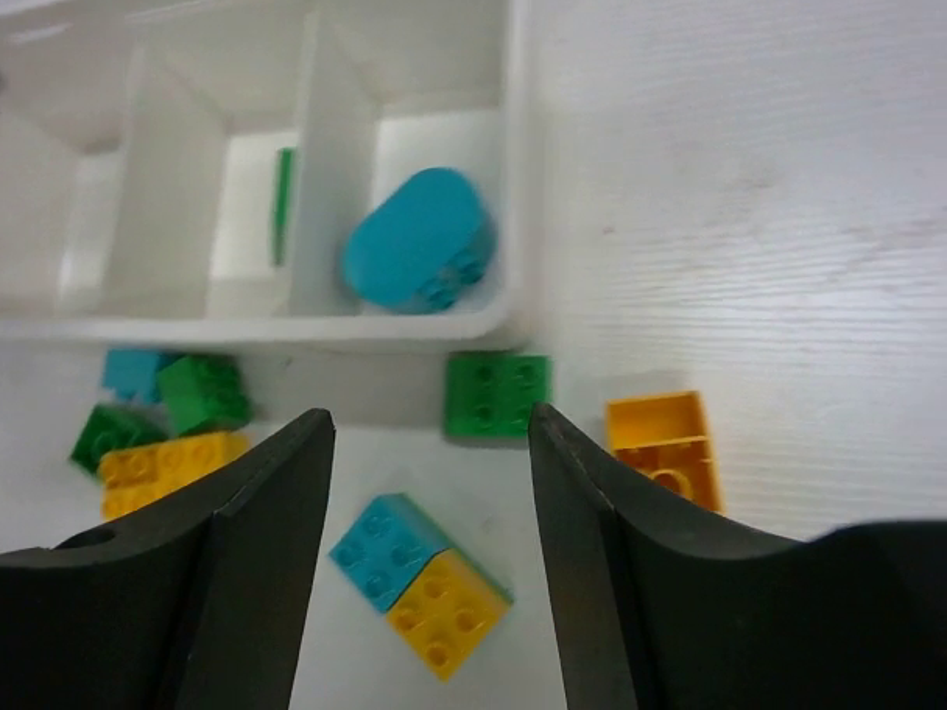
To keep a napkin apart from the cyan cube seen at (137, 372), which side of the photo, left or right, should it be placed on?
right
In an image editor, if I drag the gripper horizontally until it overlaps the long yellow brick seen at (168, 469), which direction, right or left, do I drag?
left
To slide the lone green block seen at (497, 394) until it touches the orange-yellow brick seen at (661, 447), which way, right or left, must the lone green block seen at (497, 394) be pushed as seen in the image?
right
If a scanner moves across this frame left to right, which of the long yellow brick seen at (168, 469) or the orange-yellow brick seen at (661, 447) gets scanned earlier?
the long yellow brick
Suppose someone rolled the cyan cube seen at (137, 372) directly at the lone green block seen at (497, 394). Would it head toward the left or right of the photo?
right
